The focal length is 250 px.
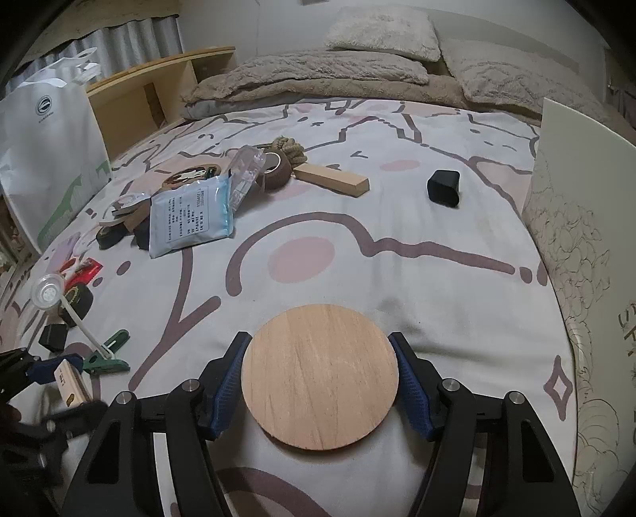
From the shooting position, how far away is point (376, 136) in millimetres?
305

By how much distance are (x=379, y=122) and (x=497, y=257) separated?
323 mm

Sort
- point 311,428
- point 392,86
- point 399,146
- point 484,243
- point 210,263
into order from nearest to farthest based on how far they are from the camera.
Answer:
1. point 311,428
2. point 484,243
3. point 210,263
4. point 399,146
5. point 392,86

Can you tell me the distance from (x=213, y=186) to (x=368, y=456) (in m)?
0.229

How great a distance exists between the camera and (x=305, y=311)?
11.0 centimetres

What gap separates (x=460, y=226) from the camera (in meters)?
0.160

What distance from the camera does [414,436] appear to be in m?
0.080

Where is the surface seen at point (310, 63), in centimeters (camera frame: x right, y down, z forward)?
(-3.0, -62.2, 52.5)

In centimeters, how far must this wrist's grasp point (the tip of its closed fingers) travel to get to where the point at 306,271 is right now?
4.6

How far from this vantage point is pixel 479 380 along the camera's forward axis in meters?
0.089

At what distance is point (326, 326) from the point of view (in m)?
0.104

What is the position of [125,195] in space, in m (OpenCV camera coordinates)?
(-0.351, -0.141, 0.321)

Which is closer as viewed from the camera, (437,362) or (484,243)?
(437,362)

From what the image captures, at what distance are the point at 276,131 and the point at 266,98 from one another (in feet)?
1.033

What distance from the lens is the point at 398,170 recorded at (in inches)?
8.96

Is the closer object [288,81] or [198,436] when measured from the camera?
[198,436]

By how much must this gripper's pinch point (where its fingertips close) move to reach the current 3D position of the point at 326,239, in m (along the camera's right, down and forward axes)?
(0.003, -0.060, 0.041)

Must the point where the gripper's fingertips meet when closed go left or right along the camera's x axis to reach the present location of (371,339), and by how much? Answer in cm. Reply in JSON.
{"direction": "right", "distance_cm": 2.1}

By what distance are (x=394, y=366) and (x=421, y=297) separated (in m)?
0.049

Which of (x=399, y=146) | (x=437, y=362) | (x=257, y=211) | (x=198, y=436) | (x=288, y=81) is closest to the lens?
(x=198, y=436)

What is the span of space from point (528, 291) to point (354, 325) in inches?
4.58

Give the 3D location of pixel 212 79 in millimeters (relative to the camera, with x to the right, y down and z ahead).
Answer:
(-403, -727, 634)

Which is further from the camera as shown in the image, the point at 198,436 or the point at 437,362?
the point at 437,362

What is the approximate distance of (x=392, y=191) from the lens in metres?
0.201

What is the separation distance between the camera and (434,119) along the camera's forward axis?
1.133 feet

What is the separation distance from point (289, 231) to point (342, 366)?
12.0cm

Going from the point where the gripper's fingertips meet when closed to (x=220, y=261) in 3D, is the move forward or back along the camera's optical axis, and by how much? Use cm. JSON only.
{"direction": "forward", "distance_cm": 4.7}
